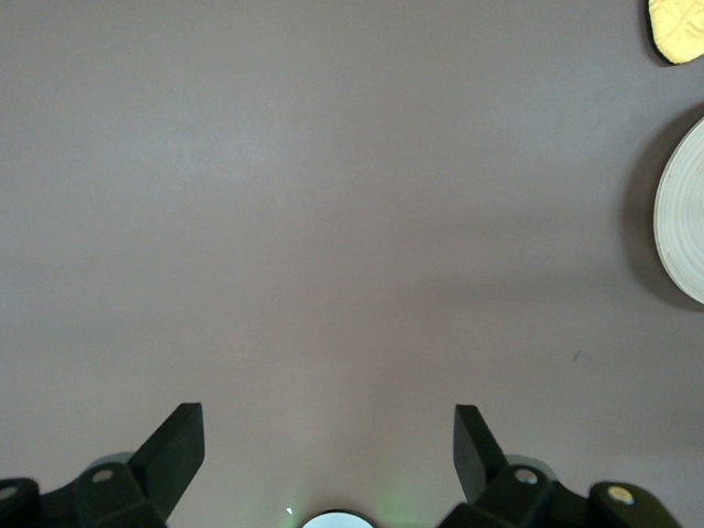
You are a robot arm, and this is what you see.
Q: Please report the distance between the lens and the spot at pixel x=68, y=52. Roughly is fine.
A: roughly 0.56 meters
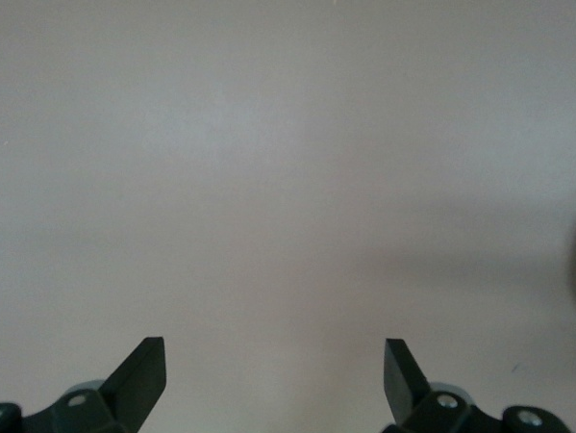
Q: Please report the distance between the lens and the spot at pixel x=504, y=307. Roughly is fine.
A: roughly 0.62 meters
